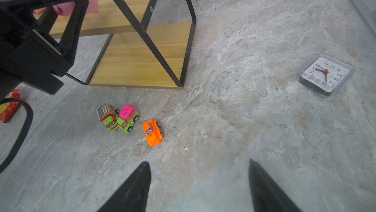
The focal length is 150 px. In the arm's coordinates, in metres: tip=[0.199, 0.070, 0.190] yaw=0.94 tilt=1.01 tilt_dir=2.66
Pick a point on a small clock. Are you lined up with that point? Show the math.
Small clock: pixel (326, 74)
Where the gripper would land, going straight down: (223, 174)
Offset right in the image: about 0.192 m
Offset up in the image: about 0.137 m
Image right, in the arm's axes = (cos(yaw), sin(yaw)) = (cos(0.94), sin(0.94)) = (0.590, 0.808)
Image up, in the arm's axes = (-sin(yaw), cos(yaw)) = (-0.808, 0.590)
Move = offset right * image right + offset up * image up = 0.192 * (0.590, 0.808) + 0.137 * (-0.808, 0.590) = (0.003, 0.236) m
Target = tip + move = (0.199, 0.070) + (0.003, 0.236) = (0.202, 0.306) m
Distance to move = sqrt(0.003^2 + 0.236^2) = 0.236 m
Lined up (within 0.02 m)? 0.236 >= 0.02, so no
